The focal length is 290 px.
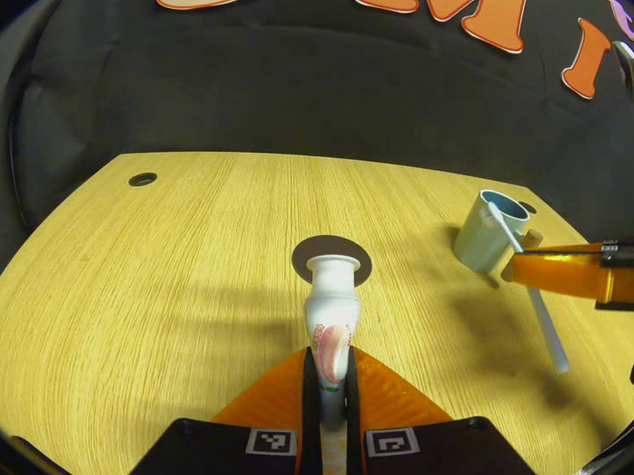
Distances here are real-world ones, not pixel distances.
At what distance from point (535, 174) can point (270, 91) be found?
0.740 meters

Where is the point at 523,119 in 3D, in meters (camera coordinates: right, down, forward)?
(0.497, -0.334, 0.487)

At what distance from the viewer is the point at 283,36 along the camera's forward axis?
373mm

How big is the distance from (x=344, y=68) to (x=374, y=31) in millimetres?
105

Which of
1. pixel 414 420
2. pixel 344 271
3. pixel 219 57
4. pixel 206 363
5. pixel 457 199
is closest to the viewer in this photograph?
pixel 414 420

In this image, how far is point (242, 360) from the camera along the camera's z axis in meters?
0.221

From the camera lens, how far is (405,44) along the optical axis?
38.6 cm

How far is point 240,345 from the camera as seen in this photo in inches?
9.20

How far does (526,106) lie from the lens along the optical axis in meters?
0.459

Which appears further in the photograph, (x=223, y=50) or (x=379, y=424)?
(x=223, y=50)

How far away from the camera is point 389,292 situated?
1.009 ft

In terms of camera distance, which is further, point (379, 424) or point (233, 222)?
point (233, 222)

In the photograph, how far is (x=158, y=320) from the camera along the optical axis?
0.239 m

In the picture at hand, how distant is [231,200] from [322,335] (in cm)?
35.0

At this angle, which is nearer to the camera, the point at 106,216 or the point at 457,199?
the point at 106,216

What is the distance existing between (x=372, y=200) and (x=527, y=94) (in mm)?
504

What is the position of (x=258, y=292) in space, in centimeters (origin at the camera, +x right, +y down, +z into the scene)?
(-6.3, 6.7, 28.9)

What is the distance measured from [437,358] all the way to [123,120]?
2.406 ft

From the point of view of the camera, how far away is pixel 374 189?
508 millimetres

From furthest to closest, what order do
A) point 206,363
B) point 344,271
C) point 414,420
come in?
point 206,363
point 344,271
point 414,420

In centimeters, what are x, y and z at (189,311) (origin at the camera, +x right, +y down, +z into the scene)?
(-13.1, 8.4, 25.5)

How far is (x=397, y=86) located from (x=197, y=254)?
0.489 m

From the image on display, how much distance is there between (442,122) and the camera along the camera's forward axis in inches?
20.34
